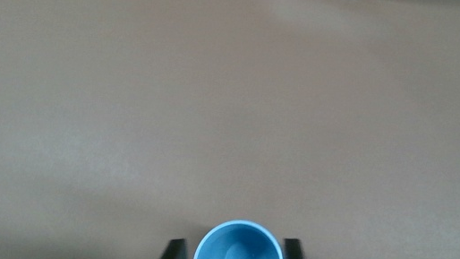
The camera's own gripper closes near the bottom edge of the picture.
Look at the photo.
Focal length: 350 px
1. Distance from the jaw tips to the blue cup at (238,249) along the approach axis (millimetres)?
199 millimetres.
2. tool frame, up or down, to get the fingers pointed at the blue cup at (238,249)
Down.
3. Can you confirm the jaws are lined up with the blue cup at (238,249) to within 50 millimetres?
No.
